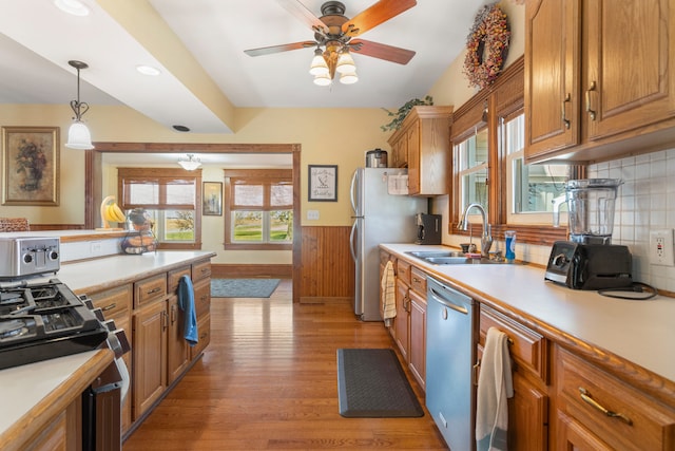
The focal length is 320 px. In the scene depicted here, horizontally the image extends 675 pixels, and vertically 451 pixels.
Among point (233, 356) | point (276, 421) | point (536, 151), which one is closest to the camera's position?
point (536, 151)

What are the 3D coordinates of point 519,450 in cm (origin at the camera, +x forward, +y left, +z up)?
(104, -58, -72)

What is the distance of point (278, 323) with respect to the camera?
3580 mm

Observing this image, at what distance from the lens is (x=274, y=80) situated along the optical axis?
3572 millimetres

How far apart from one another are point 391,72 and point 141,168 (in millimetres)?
6041

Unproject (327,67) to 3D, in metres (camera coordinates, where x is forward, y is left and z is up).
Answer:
(2.31, 0.07, 1.13)

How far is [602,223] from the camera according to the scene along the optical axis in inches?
53.9

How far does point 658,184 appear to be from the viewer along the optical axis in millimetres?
1201

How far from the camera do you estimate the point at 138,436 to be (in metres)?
1.74

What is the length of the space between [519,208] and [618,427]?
5.61 feet

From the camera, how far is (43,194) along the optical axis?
4.27 meters

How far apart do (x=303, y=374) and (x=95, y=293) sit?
152 cm

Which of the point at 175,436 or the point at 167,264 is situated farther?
the point at 167,264

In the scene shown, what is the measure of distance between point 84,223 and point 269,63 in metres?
3.34

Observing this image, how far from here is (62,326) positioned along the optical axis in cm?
76

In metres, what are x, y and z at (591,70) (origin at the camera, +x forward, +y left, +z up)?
(1.14, -0.89, 0.54)

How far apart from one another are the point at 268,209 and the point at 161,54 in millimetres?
4673

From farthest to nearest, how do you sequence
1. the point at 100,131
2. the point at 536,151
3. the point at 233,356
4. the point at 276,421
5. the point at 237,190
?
the point at 237,190, the point at 100,131, the point at 233,356, the point at 276,421, the point at 536,151

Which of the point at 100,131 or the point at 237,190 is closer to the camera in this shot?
the point at 100,131

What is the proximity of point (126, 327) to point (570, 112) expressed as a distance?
218cm

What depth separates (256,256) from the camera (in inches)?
270

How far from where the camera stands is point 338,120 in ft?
14.7

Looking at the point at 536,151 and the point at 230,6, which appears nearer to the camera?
the point at 536,151
